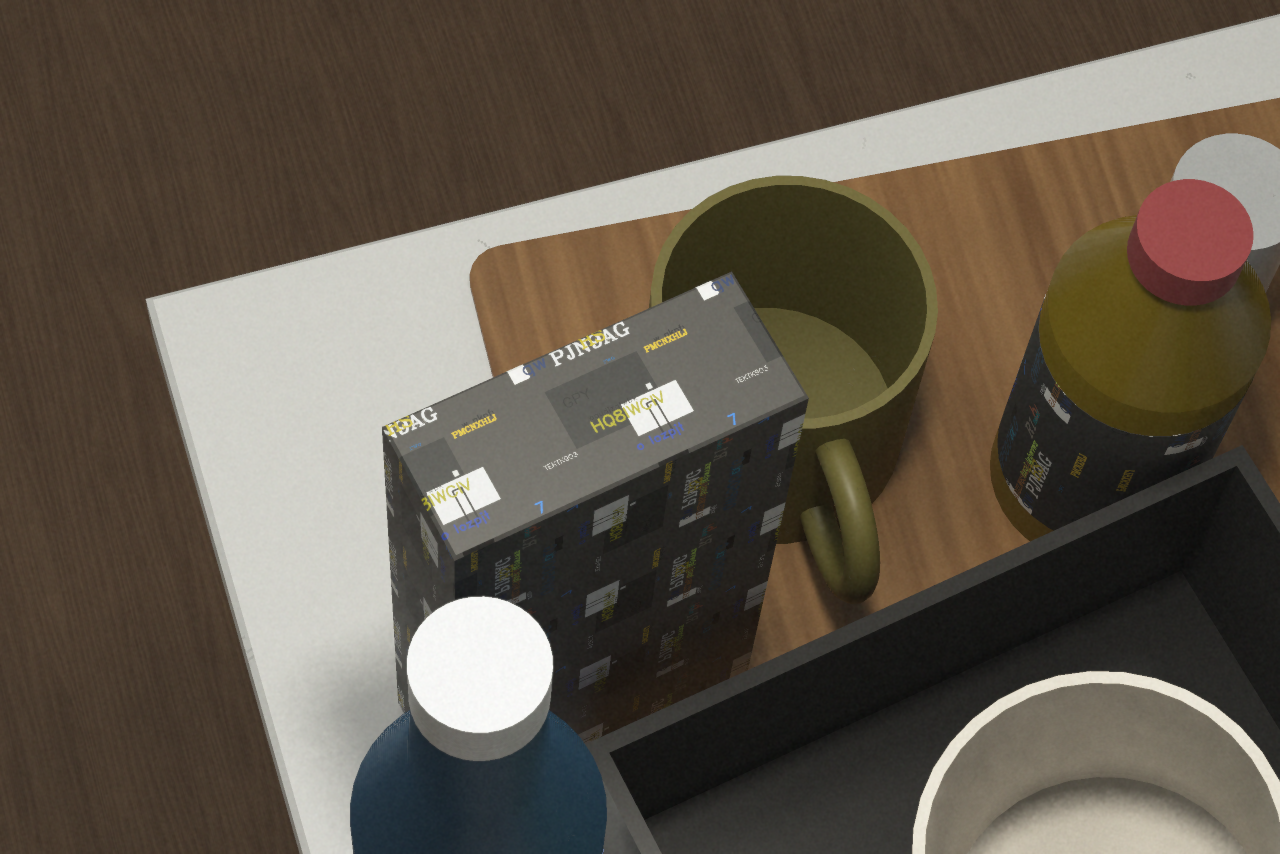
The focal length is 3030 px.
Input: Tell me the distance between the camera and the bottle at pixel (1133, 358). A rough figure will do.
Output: 79 centimetres
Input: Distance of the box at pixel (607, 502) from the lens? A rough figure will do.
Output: 70 centimetres
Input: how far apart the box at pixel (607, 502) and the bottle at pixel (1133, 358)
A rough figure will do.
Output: 17 centimetres
